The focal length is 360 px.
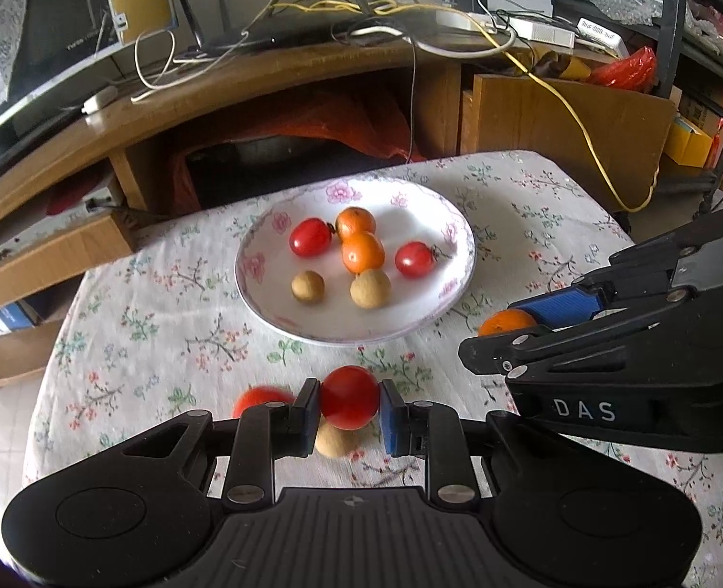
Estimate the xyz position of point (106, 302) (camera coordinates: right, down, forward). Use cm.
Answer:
(-25.1, 0.6, 28.7)

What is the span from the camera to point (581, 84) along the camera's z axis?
0.338 metres

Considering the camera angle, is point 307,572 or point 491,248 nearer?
point 307,572

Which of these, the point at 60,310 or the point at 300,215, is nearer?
the point at 300,215

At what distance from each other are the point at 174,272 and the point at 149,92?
234mm

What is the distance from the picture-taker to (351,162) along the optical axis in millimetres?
446

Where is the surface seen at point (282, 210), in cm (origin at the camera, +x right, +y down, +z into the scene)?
(-7.0, -7.5, 30.7)

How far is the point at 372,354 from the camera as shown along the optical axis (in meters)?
0.241

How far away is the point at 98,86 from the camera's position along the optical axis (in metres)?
0.492

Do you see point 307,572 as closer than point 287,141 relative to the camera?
Yes

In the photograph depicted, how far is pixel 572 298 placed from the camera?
14.0 cm

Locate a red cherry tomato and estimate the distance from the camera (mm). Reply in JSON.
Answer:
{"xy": [350, 397], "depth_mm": 138}

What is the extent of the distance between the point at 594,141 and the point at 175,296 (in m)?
0.555

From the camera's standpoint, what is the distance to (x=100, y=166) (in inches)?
13.61

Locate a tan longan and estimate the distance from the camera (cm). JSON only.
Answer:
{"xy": [333, 440], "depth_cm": 18.1}

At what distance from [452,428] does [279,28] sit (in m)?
0.497

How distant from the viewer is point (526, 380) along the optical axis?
10.0cm

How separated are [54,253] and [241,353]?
0.284 metres

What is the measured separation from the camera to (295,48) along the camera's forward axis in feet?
1.175

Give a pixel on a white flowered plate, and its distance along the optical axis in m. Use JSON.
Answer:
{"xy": [268, 251], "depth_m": 0.289}
